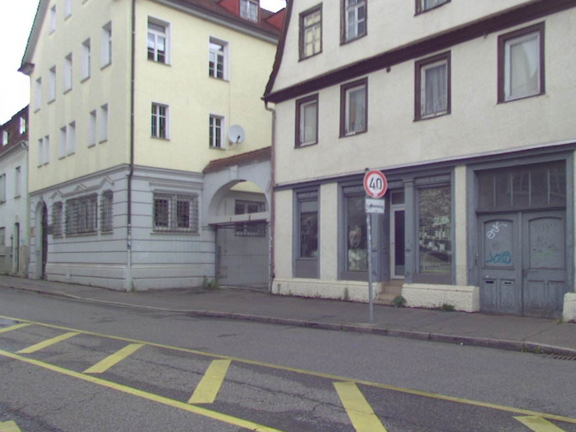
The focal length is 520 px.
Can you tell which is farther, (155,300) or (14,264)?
(14,264)

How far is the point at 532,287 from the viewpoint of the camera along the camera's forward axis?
448 inches

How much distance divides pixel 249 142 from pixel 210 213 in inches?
147

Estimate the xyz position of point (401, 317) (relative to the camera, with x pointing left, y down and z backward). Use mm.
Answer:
(-2576, 2237, -11650)

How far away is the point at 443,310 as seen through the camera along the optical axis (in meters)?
12.4

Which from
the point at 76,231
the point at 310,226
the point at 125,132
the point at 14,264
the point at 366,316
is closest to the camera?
the point at 366,316

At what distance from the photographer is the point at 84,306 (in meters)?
15.8

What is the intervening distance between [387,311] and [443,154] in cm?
406

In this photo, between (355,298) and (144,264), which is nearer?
(355,298)

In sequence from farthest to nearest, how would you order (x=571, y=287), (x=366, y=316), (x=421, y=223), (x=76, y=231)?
(x=76, y=231) → (x=421, y=223) → (x=366, y=316) → (x=571, y=287)

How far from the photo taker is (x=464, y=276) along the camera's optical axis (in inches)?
489

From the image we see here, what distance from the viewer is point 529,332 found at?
9410 mm

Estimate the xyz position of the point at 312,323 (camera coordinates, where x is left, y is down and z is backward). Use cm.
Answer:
(-53, 227, -1112)

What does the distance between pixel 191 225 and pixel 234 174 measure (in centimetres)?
306

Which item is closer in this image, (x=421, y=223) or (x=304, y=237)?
(x=421, y=223)

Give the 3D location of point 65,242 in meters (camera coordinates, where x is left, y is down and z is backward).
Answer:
(10.05, 1.20, -23.72)

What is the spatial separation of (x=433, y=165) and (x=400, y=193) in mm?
1811

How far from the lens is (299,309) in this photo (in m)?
13.6

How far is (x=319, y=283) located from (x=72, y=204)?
43.6 feet

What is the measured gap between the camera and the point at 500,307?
11.9 meters

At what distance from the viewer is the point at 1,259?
3232 centimetres

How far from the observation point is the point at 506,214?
39.1 ft

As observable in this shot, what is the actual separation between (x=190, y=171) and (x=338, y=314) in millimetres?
10659
